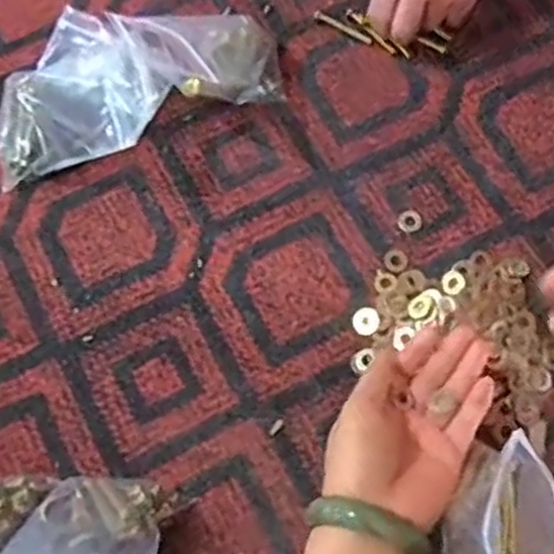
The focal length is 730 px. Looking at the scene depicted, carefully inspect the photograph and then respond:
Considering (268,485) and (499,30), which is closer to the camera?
(268,485)

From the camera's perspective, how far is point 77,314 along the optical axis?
1.774 feet

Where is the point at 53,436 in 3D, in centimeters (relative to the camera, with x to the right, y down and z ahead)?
(-15.0, 10.7, 51.6)

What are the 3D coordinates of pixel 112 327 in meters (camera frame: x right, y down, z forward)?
(-0.116, 0.035, 0.536)

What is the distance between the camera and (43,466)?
506 millimetres

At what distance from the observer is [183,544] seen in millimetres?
477

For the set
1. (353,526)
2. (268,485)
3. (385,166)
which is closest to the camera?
(353,526)

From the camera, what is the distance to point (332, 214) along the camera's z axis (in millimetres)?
543

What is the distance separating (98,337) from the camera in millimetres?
535

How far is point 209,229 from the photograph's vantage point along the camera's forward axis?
1.800 ft

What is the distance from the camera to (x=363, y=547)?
0.37 metres

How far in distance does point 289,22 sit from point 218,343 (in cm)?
27.2

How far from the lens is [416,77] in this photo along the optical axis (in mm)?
566

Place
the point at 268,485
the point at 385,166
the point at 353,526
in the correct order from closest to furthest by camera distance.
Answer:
the point at 353,526, the point at 268,485, the point at 385,166

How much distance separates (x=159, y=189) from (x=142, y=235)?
3.8 centimetres

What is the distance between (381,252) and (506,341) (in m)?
0.11

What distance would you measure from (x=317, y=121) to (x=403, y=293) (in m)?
0.15

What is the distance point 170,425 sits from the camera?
506 millimetres

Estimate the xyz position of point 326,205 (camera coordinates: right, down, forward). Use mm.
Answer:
(37, -54, 546)

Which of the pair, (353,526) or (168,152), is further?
(168,152)

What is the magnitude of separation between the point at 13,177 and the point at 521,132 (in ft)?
1.28

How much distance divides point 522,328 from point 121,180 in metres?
0.32

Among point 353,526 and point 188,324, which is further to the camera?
point 188,324
